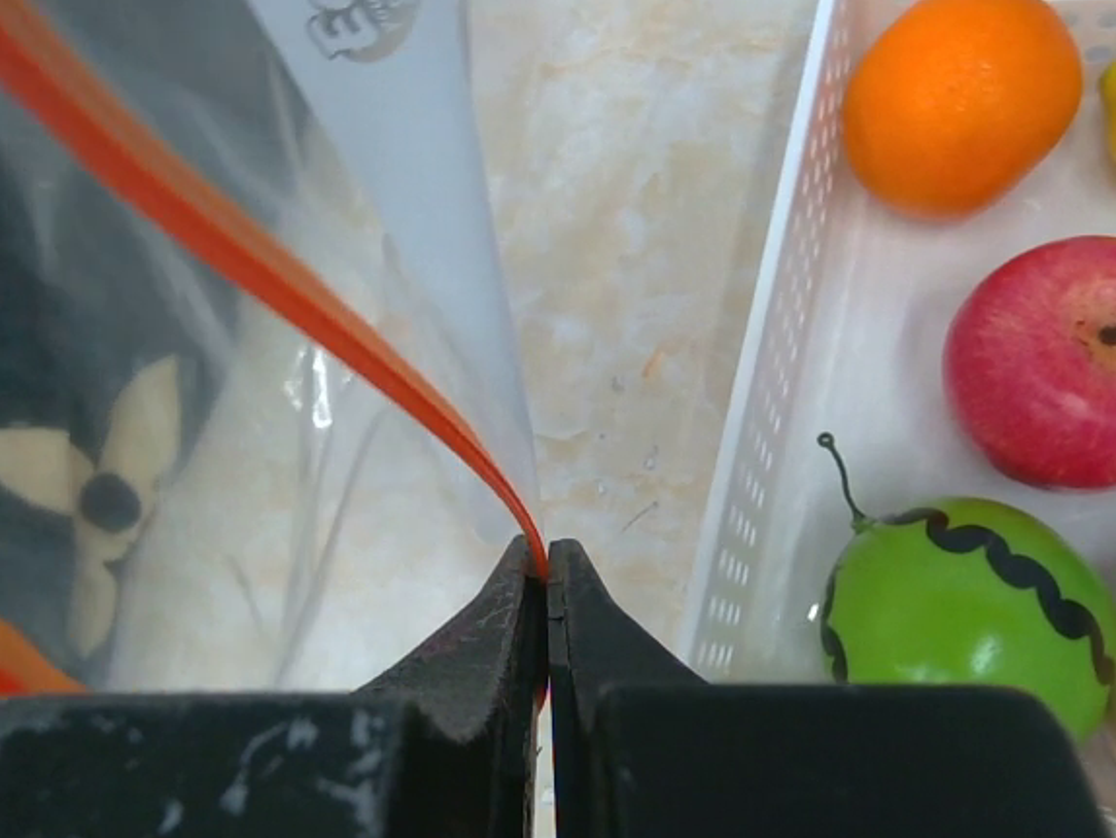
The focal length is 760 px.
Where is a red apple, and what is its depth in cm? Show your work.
Position in the image: (1066, 352)
Edges: (1066, 240), (1066, 487)
Size in the image = 487 − 240 = 247 px
True size ≈ 7.5 cm
Distance from the camera = focal length × true size / size in the image = 760 × 7.5 / 247 = 23.1 cm
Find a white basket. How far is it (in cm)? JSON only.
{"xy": [860, 294], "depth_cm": 31.6}
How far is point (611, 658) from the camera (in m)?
0.090
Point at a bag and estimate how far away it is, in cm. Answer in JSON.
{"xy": [242, 436], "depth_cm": 41.0}
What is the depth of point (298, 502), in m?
0.387
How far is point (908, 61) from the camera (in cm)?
25.8
